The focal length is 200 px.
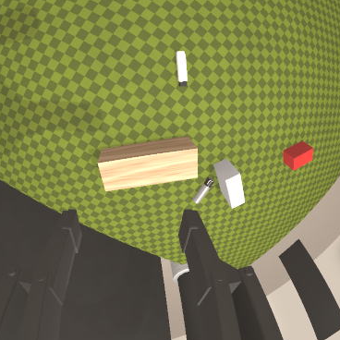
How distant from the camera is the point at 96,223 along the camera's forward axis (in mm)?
346

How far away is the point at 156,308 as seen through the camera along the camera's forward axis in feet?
2.135

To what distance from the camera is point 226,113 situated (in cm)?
28.8

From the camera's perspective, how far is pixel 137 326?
526 millimetres

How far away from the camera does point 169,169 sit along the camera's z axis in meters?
0.262

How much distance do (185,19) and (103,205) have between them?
12.76 inches

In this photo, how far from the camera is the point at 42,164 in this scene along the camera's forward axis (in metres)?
0.266

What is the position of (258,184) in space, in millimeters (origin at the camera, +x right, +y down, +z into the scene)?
(182, 27, 374)

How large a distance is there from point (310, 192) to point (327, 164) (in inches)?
3.37

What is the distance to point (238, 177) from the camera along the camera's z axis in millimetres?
288

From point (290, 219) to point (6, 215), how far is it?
892 millimetres

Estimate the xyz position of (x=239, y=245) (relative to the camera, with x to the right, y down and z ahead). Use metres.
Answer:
(0.191, 0.192, 0.471)

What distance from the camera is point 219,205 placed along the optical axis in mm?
380

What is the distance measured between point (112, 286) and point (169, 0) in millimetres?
792
